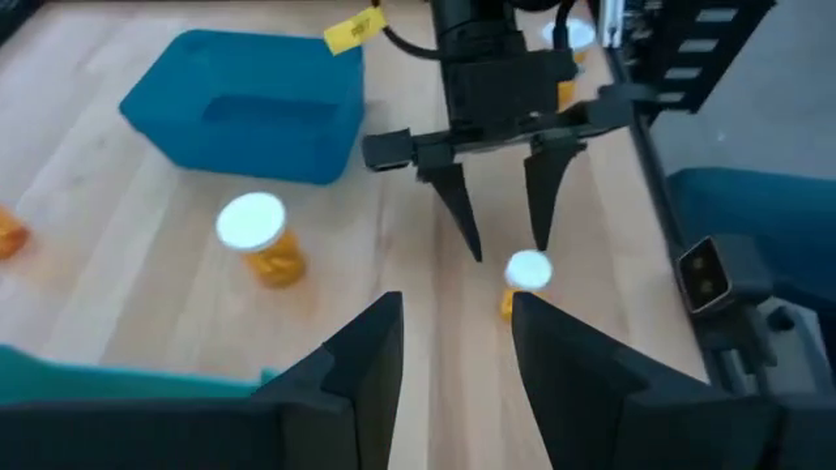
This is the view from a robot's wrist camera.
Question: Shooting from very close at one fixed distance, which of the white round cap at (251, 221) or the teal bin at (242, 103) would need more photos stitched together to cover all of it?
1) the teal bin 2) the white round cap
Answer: 1

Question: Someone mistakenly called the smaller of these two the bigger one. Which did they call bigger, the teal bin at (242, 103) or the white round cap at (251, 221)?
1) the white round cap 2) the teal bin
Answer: 1

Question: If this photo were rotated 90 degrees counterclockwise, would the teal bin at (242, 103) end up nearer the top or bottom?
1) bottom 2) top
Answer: 1

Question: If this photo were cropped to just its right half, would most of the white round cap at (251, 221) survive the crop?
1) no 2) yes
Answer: 1

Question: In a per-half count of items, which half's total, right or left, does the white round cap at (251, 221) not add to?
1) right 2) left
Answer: 1

